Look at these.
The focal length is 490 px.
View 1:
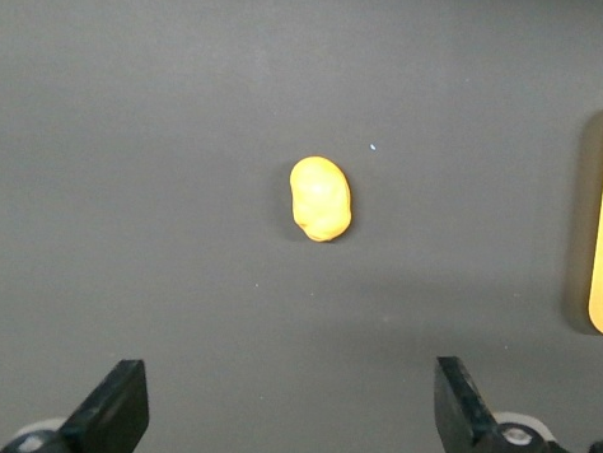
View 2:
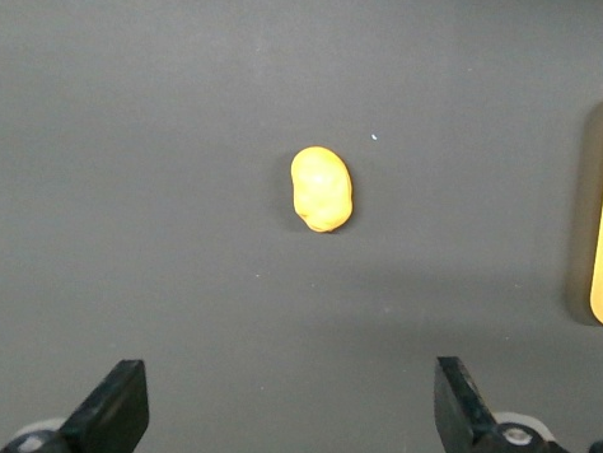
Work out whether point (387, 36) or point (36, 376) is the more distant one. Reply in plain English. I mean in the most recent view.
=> Farther: point (36, 376)
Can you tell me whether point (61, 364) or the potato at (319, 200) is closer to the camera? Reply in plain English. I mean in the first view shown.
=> That would be the potato at (319, 200).
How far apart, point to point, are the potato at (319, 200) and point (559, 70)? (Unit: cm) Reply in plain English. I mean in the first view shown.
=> 30.3 cm
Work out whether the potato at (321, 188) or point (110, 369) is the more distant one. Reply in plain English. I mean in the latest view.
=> My answer is point (110, 369).
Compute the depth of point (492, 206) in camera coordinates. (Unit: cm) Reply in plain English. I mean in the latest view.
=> Depth: 55.8 cm.
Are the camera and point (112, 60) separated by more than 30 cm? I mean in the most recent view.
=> yes
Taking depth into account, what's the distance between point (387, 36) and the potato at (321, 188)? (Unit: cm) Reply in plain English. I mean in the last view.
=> I get 18.7 cm.
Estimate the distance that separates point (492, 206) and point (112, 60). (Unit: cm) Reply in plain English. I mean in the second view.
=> 47.2 cm or so.
